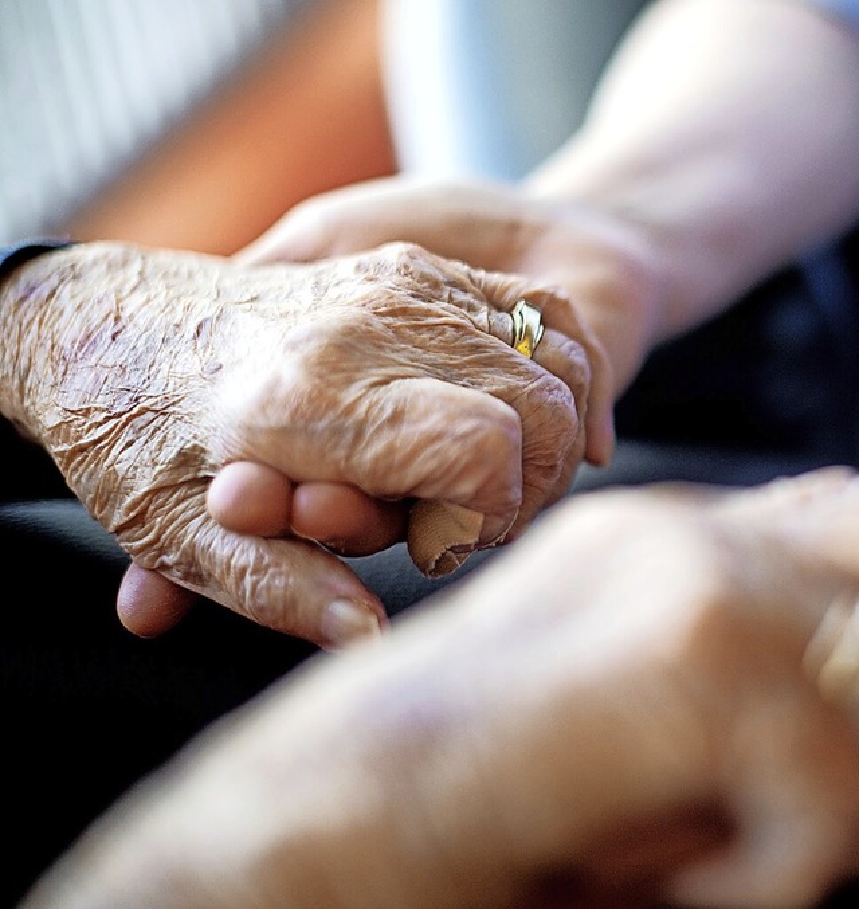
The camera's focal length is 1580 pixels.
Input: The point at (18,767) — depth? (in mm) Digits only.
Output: 358
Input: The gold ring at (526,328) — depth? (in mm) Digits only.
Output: 374
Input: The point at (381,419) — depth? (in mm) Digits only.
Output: 331
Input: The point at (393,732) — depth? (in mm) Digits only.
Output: 251
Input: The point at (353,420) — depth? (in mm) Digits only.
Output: 331
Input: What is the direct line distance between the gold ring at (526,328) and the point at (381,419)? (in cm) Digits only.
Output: 5.8
